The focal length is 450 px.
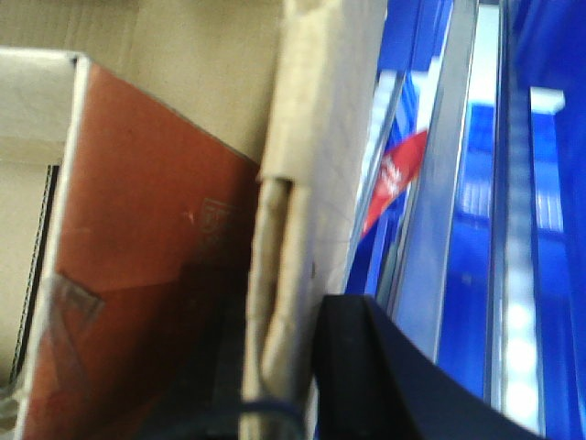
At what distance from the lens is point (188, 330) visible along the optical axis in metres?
0.133

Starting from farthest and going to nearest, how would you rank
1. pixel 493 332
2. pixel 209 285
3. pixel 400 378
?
pixel 493 332, pixel 209 285, pixel 400 378

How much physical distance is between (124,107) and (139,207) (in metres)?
0.022

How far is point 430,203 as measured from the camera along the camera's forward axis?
1.337 ft

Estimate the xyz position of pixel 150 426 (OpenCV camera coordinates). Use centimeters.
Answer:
(-2.0, 3.1, 6.3)

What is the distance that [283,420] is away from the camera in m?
0.068

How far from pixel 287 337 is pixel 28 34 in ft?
1.060

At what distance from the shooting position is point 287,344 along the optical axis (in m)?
0.074

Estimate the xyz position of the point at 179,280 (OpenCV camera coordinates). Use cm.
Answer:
(-3.1, 2.1, 12.3)

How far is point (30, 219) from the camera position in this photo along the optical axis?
0.267m

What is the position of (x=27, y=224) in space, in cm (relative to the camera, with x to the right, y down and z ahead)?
(-15.6, 1.1, 26.6)

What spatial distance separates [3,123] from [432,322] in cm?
28.4

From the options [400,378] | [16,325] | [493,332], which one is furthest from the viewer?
[493,332]

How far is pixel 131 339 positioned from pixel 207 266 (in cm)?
3.8

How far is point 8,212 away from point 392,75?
0.506 metres

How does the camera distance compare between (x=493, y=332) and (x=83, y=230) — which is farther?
(x=493, y=332)

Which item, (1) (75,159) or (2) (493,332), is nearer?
(1) (75,159)

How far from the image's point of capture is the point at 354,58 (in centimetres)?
11.2

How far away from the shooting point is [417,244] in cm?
38.1

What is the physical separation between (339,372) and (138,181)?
5.6 cm

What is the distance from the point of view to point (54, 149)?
194 mm

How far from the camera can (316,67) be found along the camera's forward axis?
7.4 centimetres

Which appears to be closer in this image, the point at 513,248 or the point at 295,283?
the point at 295,283
